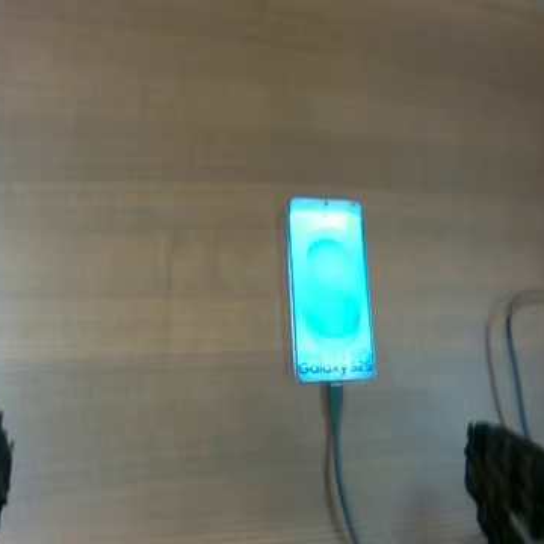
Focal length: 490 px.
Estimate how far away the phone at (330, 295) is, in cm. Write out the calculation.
True size ≈ 15.7 cm
Opposite edges: (324, 199), (336, 382)
Apparent size = √((336 - 324)² + (382 - 199)²) = 183 px
Depth = focal length · true size / apparent size = 490 · 15.7 / 183 = 42.0 cm
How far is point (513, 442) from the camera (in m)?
0.085
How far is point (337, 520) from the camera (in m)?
0.378
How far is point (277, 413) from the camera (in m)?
0.383
